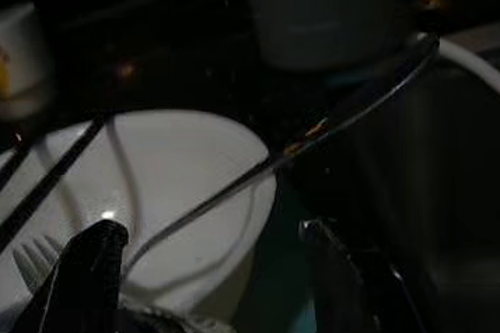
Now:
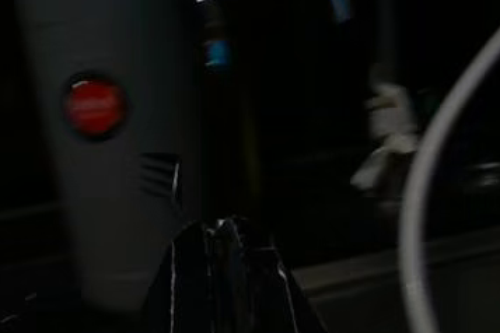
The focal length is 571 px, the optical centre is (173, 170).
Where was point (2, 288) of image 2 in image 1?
[175, 65]
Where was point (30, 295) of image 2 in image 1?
[205, 67]
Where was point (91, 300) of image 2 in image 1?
[273, 59]
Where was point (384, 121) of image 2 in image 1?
out of view
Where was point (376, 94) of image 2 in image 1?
out of view
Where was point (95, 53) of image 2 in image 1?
out of view
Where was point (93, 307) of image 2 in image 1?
[275, 67]
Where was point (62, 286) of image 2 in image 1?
[237, 56]
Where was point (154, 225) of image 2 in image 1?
out of view
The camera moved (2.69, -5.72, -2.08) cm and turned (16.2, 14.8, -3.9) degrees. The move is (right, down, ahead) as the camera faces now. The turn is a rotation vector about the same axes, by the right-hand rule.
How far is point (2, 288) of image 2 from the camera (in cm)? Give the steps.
Same point in image 1: (175, 65)
Lens distortion: small
Without the rotation = (175, 65) rotated by (-16.2, -14.8, 3.9) degrees = (26, 223)
Parallax in y = 223 - 288 = -65 px
Pixels from centre = 223 - 170 = 53 px
Depth = (focal length * move down - pixels from centre * move ahead) / parallax = (571 * (-5.72) - 53 * (-2.08)) / (-65) = (-3266.12 - (-110.24)) / (-65) = -3155.88 / (-65) = 48.6 cm
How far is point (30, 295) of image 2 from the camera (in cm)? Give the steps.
Same point in image 1: (205, 67)
Lens distortion: small
Without the rotation = (205, 67) rotated by (-16.2, -14.8, 3.9) degrees = (57, 227)
Parallax in y = 227 - 295 = -68 px
Pixels from centre = 227 - 170 = 57 px
Depth = (focal length * move down - pixels from centre * move ahead) / parallax = (571 * (-5.72) - 57 * (-2.08)) / (-68) = (-3266.12 - (-118.56)) / (-68) = -3147.56 / (-68) = 46.3 cm
